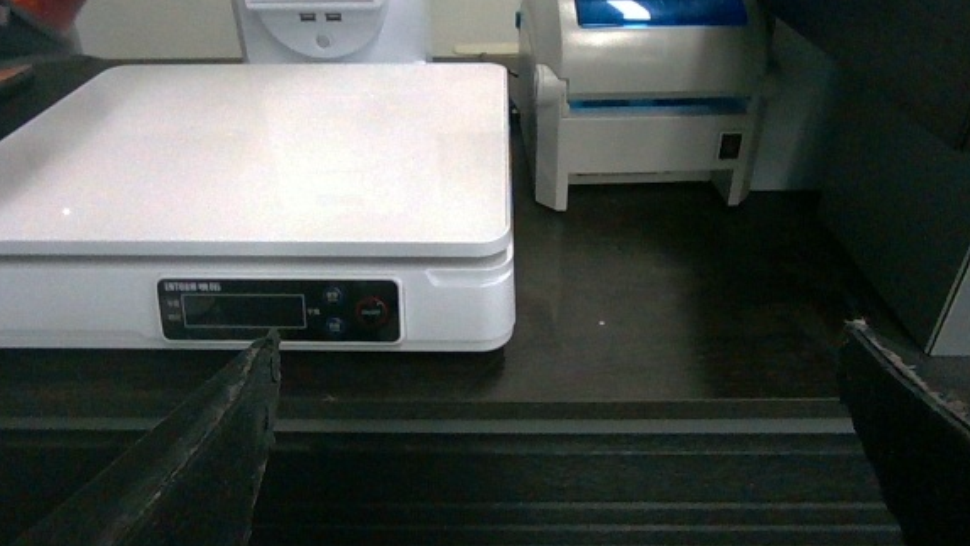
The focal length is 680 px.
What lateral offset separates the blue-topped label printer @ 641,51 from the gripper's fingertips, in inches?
Right: 4 inches
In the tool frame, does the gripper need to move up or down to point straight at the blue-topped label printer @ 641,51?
Down
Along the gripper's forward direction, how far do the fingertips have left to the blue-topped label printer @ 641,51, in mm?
413 millimetres
